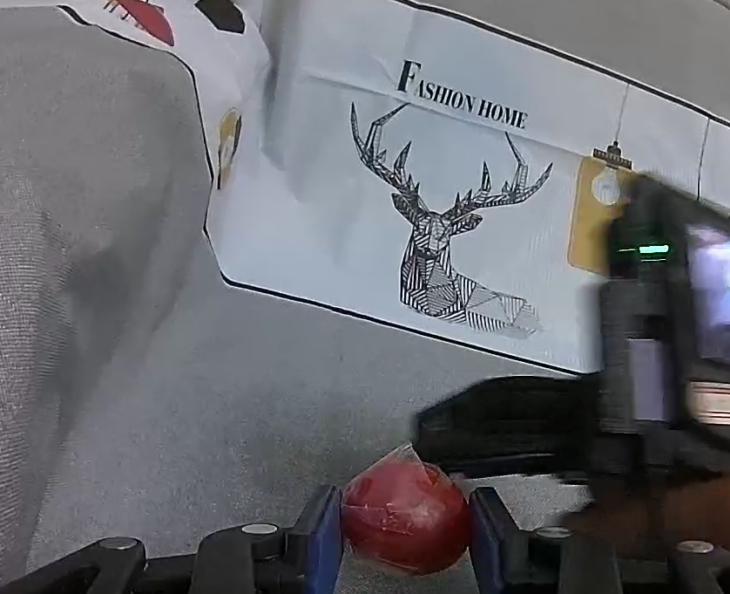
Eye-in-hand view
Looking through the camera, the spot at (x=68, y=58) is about 28.0 centimeters away.
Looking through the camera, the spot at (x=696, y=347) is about 18.9 centimeters away.
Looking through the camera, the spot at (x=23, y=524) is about 16.0 centimeters away.
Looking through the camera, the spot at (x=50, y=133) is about 23.2 centimeters away.
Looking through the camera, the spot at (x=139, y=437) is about 30.8 centimeters away.
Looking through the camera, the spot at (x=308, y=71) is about 54.8 centimeters away.
